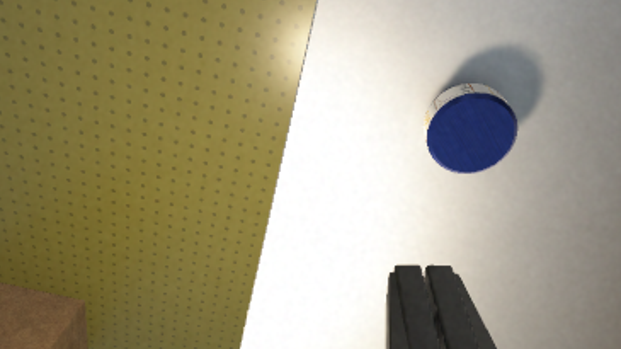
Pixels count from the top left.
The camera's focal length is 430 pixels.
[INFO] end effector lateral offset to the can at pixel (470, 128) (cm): 10.1 right
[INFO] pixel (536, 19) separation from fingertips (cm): 36.0
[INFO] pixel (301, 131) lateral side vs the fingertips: left
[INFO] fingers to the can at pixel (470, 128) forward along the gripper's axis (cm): 29.4
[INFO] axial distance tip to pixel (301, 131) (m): 0.337
